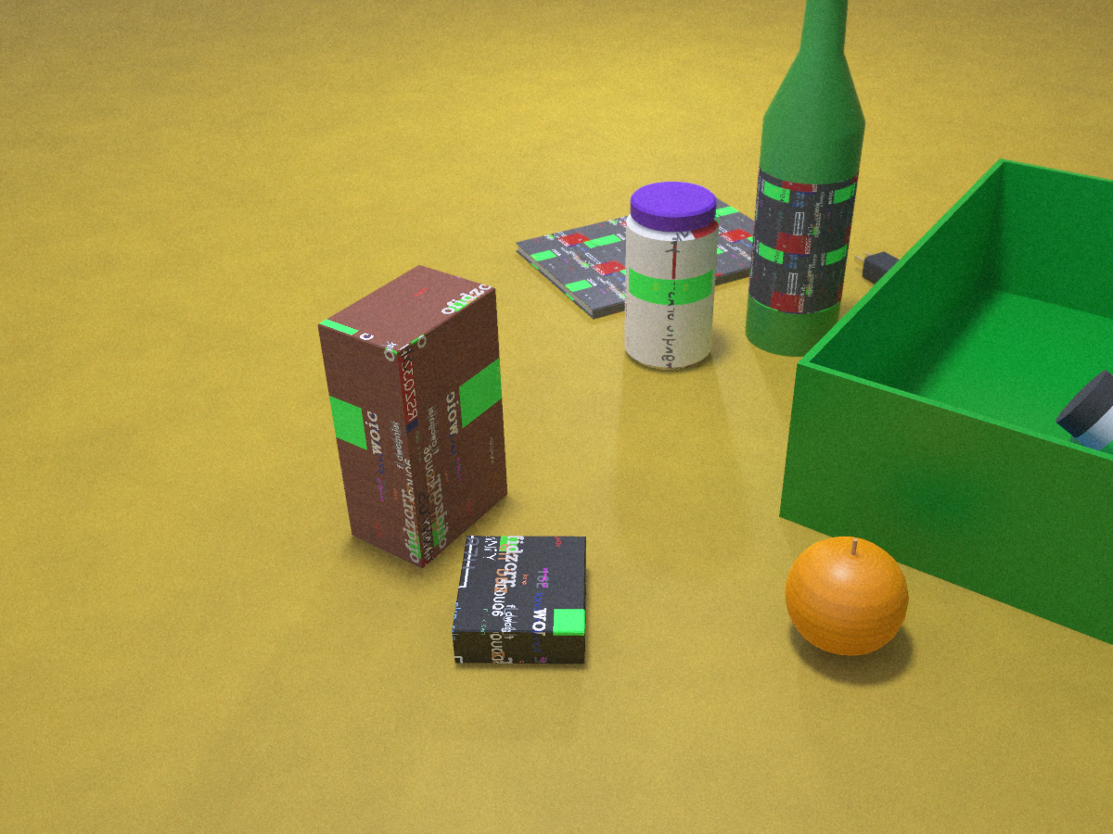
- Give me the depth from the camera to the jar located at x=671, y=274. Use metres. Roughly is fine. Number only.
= 0.84
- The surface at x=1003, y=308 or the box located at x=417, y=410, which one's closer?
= box located at x=417, y=410
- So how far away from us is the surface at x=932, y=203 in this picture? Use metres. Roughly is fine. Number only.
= 1.16
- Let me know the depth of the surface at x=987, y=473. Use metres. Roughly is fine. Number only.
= 0.63
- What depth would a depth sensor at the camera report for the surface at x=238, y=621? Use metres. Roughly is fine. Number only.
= 0.67
